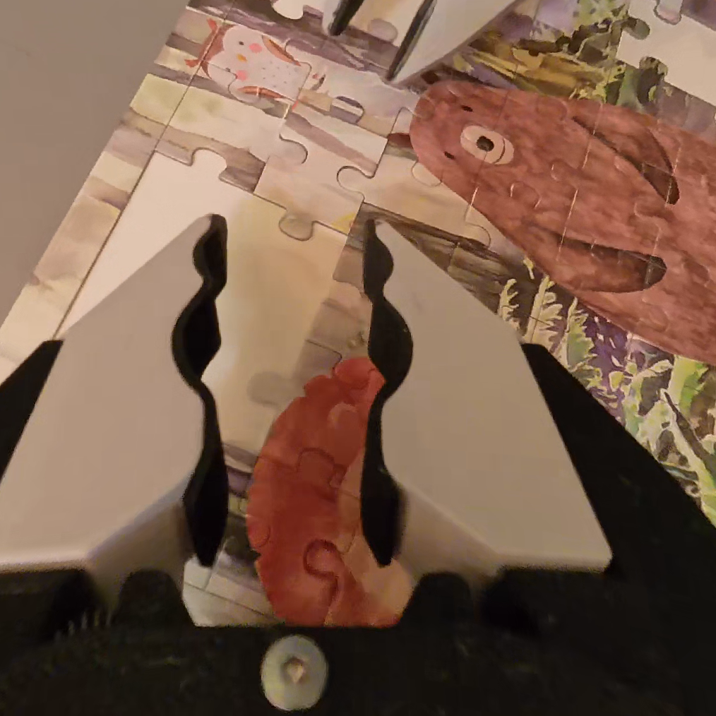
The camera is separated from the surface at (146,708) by 5.1 centimetres.
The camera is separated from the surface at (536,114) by 18.9 centimetres.
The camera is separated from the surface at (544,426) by 8.4 centimetres.
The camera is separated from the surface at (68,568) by 6.3 centimetres.
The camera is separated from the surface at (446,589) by 6.5 centimetres.
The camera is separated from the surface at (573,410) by 8.7 centimetres.
